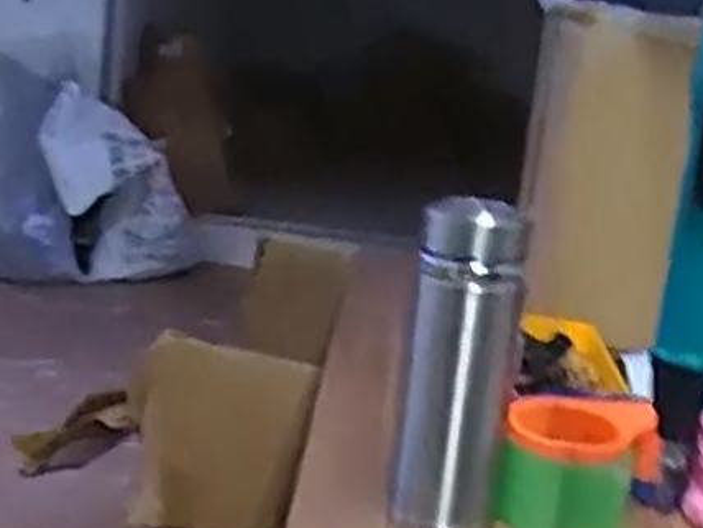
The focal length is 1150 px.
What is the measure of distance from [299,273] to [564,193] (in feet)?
1.920

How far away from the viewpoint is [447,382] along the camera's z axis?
2.366 feet

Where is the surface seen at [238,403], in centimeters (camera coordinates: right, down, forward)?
(-14.7, 18.3, 149.6)

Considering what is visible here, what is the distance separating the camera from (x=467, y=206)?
0.710m

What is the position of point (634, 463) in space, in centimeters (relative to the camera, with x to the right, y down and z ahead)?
(18.4, 12.9, 76.1)

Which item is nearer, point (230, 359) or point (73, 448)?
point (230, 359)

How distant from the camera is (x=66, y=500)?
209.9cm

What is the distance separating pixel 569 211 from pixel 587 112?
0.123 metres

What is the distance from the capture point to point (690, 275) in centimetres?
56.4

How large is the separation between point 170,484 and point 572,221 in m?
0.654

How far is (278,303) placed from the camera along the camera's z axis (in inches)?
68.13

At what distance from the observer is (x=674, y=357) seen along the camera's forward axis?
574 millimetres

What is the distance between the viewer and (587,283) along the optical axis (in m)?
1.294

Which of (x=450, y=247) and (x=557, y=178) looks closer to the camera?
(x=450, y=247)

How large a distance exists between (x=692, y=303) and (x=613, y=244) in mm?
708

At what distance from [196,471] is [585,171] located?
658mm

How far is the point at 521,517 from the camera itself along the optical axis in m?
0.760

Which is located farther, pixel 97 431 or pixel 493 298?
pixel 97 431

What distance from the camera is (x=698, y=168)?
551mm

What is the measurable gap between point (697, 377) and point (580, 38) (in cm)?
57.5

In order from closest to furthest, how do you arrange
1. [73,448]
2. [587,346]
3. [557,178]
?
[587,346]
[557,178]
[73,448]

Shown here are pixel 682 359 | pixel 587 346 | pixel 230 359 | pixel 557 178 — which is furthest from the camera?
pixel 230 359

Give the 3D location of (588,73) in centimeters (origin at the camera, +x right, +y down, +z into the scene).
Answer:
(22.7, -18.3, 112.0)
